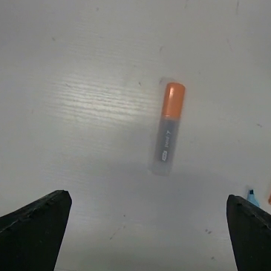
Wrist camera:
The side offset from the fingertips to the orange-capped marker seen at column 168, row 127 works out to 0.7 inches to the right.
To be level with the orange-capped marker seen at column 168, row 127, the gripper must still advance 7.5 inches.
